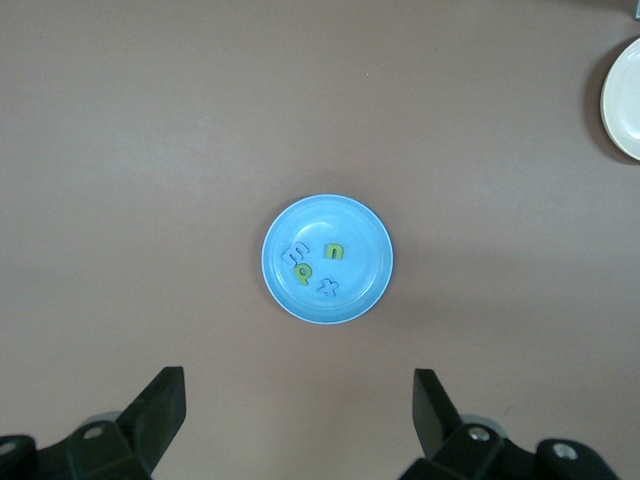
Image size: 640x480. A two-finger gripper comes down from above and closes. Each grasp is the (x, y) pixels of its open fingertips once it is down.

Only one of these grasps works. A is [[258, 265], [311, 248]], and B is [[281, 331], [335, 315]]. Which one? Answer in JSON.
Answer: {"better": "A", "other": "finger_hits_object"}

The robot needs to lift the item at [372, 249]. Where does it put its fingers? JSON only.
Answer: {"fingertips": [[262, 282], [316, 262]]}

